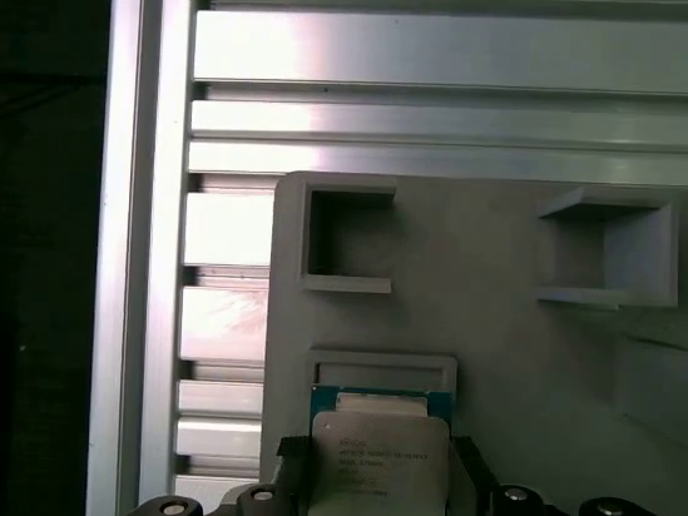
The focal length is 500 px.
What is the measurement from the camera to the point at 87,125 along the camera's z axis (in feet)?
3.512

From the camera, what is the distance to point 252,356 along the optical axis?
210 mm

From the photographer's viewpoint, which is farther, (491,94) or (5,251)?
(5,251)

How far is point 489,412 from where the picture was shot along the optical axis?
0.652 ft

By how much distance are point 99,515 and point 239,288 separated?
11.3cm

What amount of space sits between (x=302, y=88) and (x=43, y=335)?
3.512 feet

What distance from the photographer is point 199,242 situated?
213 mm

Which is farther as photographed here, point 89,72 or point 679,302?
point 89,72

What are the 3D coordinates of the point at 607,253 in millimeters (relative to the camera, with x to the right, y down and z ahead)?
(105, -2, 197)

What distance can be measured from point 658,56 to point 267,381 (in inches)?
8.39

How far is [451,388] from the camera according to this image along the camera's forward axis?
0.187 meters

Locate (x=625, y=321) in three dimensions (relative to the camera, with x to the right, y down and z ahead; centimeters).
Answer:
(11.4, 2.6, 19.8)

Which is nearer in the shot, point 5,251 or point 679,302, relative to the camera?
point 679,302

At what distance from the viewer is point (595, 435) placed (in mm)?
197

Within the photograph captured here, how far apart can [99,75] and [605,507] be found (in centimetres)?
119.9

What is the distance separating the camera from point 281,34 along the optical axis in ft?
0.701

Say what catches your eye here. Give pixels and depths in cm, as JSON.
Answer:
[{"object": "cpu", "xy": [379, 474], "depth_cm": 15.1}, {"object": "grey fixture", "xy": [500, 365], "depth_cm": 19.9}]

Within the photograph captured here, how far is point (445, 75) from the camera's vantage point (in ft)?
0.691
